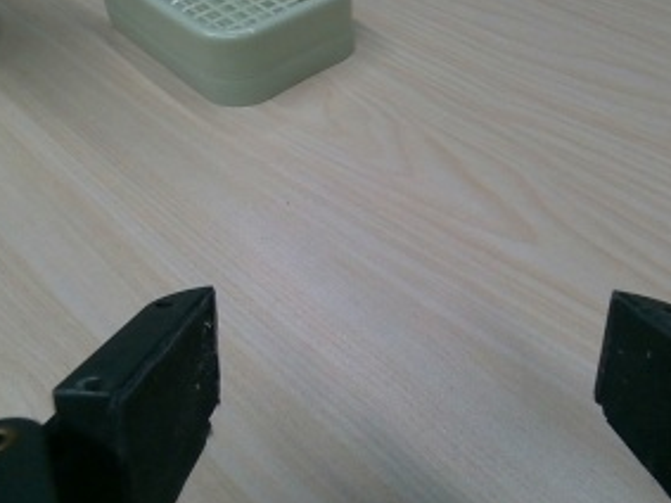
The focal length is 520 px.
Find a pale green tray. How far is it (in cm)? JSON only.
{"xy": [245, 43], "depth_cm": 21.5}
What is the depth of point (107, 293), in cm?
17.5
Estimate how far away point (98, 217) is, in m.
0.19
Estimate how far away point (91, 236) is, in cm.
18.8
